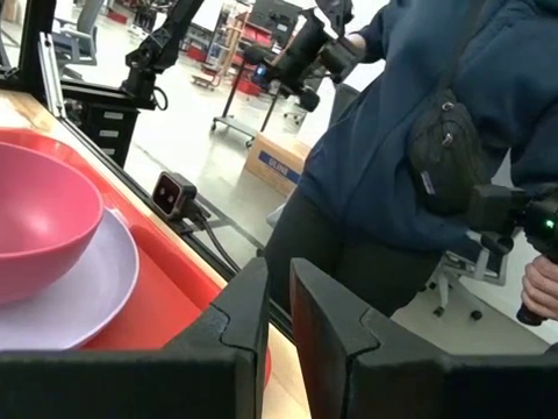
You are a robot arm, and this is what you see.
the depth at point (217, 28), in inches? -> 168.6 in
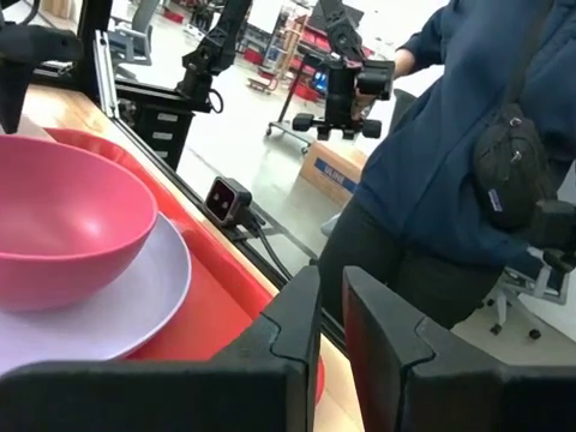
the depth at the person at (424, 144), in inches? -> 23.1 in
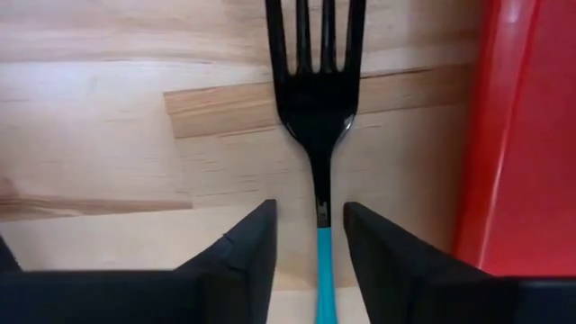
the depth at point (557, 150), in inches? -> 3.6 in
